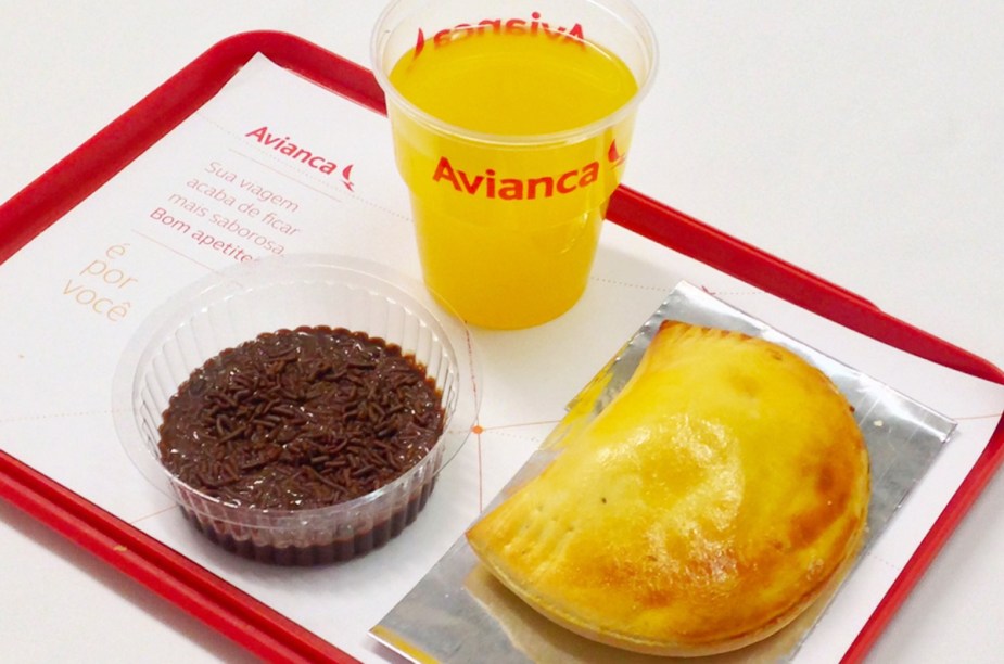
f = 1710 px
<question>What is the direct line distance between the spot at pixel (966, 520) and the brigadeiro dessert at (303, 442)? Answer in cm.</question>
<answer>15.7 centimetres</answer>
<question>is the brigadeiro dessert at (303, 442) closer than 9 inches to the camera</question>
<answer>nope</answer>
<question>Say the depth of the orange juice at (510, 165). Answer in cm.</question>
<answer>38.9 centimetres</answer>
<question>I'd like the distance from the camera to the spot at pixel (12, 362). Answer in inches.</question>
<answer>16.6 inches</answer>
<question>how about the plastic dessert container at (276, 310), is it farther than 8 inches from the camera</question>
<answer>yep</answer>
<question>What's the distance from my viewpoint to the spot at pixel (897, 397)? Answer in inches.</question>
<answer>16.6 inches</answer>
